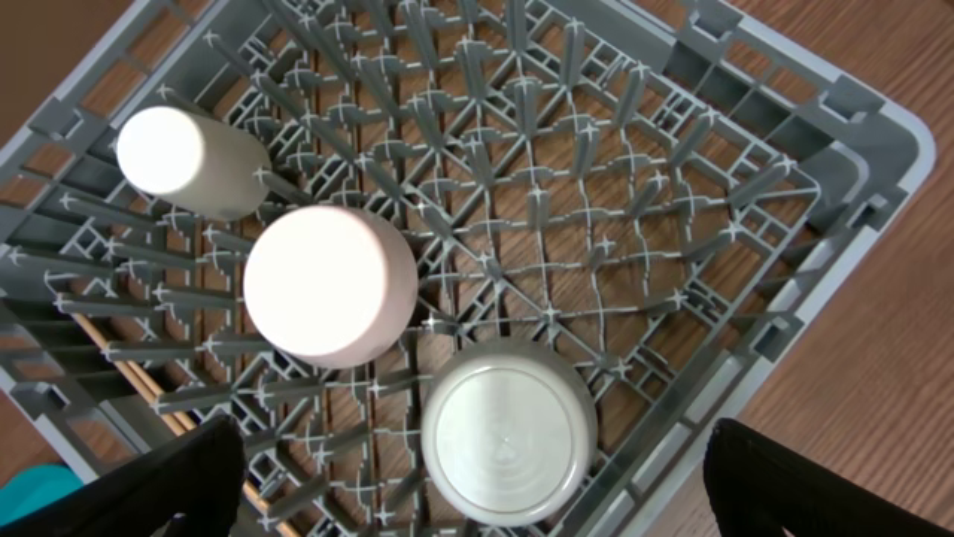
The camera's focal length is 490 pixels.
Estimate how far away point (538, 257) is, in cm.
38.0
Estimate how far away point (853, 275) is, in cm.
35.5
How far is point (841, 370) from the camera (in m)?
0.347
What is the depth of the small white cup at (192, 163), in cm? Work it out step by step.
Real size ≈ 6.1 cm
Edge pixels: (177, 204), (210, 119)
Size in the image = sqrt((210 - 177)^2 + (204 - 119)^2) = 91 px
Distance from the camera = focal length * real size / size in the image = 490 * 6.1 / 91 = 32.8 cm
